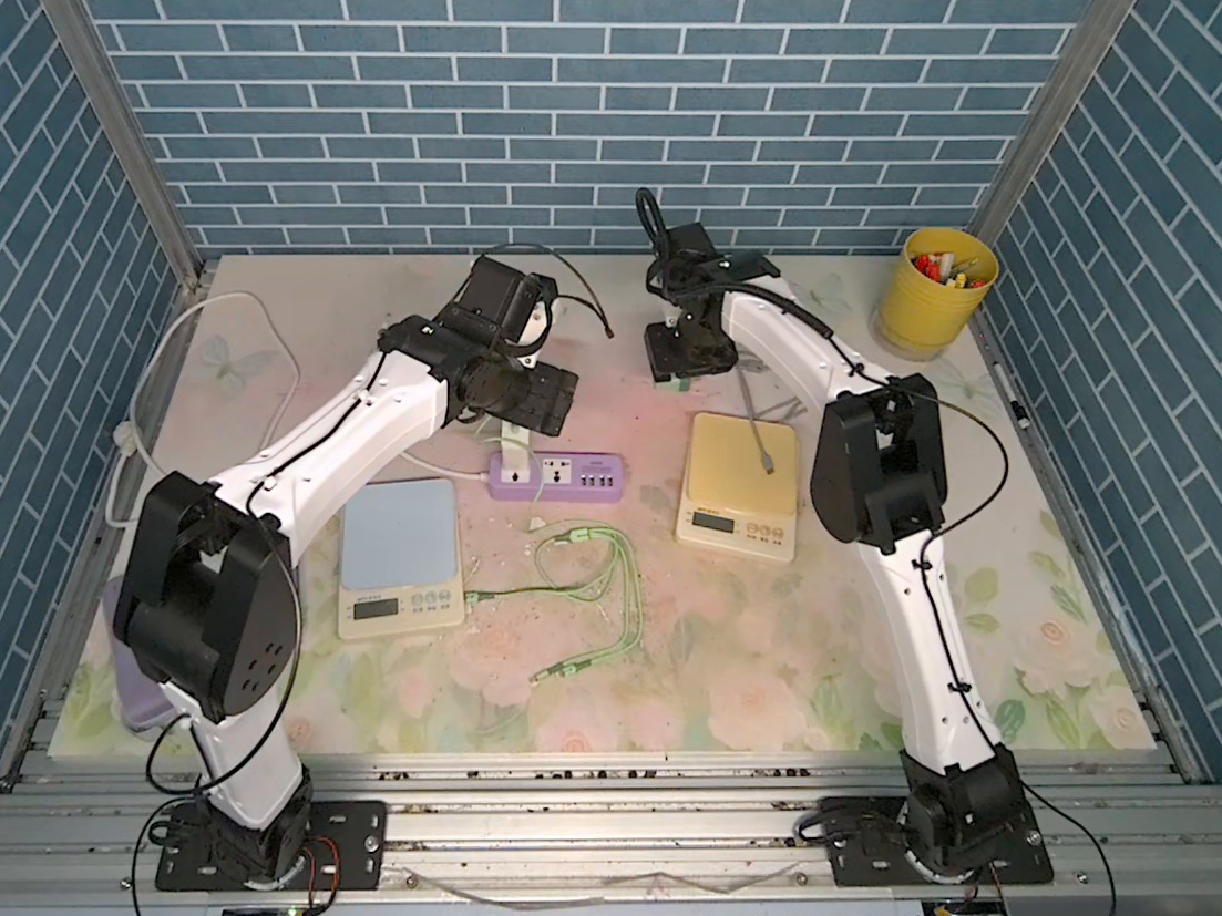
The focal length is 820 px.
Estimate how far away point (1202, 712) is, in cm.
83.5
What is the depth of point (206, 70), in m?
1.01
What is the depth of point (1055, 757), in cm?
82.4
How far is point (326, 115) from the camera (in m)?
1.07
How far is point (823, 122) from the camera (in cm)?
108.3
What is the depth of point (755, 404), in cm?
107.1
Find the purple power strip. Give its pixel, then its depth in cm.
(554, 474), 97.3 cm
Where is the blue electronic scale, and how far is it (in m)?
(397, 576), 0.895 m
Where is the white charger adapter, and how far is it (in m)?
(514, 438), 0.940 m
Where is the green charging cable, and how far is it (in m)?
(618, 548), 0.932 m
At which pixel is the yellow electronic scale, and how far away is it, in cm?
(733, 504), 96.2 cm
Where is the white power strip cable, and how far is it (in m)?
(123, 428), 1.061 m
